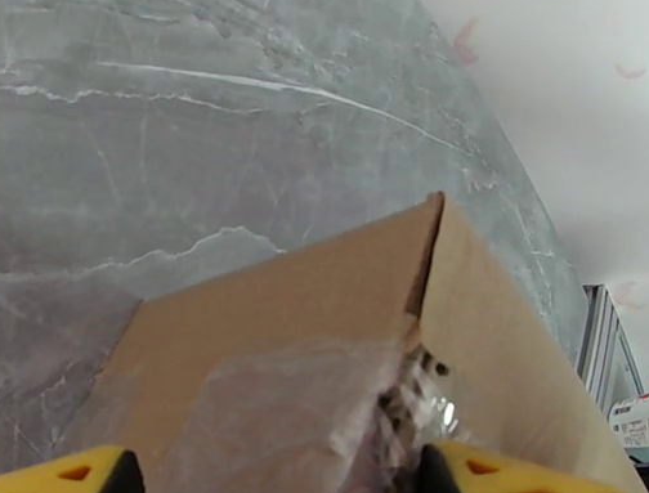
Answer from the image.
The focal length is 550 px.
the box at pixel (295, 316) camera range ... 14 centimeters
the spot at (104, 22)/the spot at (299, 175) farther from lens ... the spot at (299, 175)
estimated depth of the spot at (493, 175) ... 50 centimeters
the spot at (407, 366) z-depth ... 10 centimeters
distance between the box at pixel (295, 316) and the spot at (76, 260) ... 13 centimeters
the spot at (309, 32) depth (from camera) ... 36 centimeters
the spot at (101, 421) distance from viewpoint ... 18 centimeters
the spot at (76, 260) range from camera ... 22 centimeters
